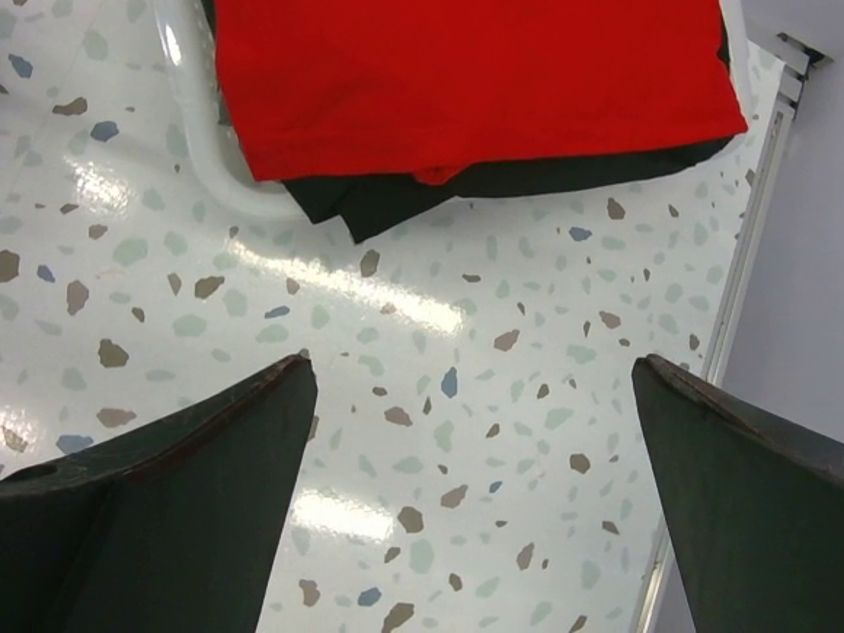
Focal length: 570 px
Question: remaining gripper advance to the red cloth at (x=425, y=54) (inches)? No need to be exact.
Answer: Roughly 6 in

Question: Is the gripper's aim off the red cloth at (x=425, y=54) by no more than 0.4 in? (Y/N)
Answer: N

